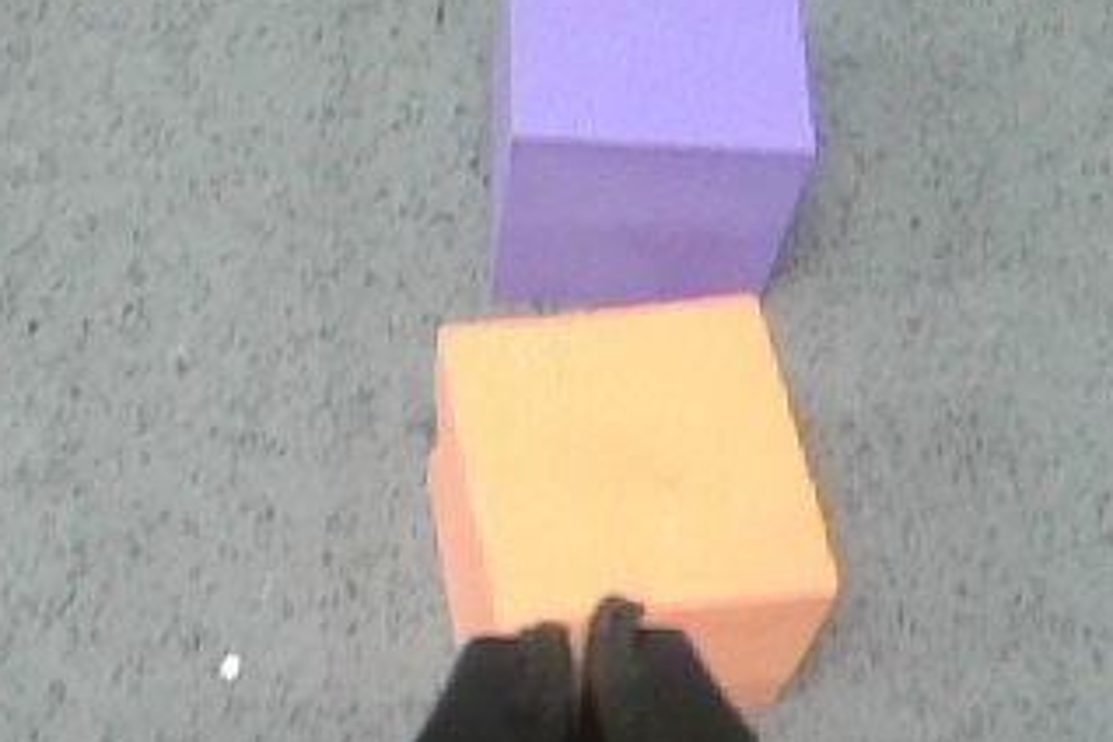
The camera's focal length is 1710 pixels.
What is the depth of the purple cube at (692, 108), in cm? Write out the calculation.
True span: about 6.3 cm
Edges: (495, 108), (810, 108)
Apparent span = 810 - 495 = 315 px
Depth = focal length * true span / apparent span = 1710 * 6.3 / 315 = 34.2 cm
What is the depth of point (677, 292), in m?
0.38
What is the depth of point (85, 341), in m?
0.36
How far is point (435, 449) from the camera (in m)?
0.33
